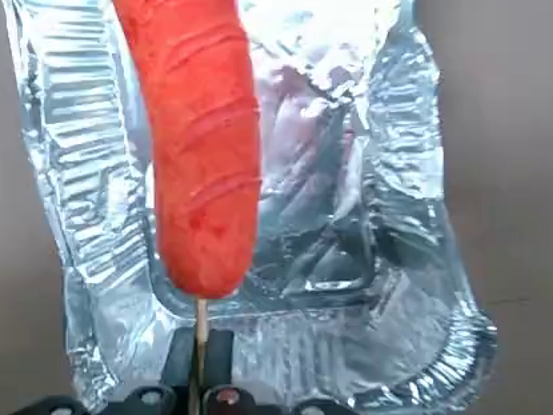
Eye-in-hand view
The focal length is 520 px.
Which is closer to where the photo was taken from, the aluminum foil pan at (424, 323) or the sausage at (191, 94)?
sausage

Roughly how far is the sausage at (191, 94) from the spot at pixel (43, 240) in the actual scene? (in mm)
166

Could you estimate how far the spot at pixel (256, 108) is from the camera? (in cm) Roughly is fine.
11

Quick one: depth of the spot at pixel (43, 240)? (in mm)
237

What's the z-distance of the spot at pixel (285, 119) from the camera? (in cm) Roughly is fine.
22

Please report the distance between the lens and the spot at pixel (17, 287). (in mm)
243

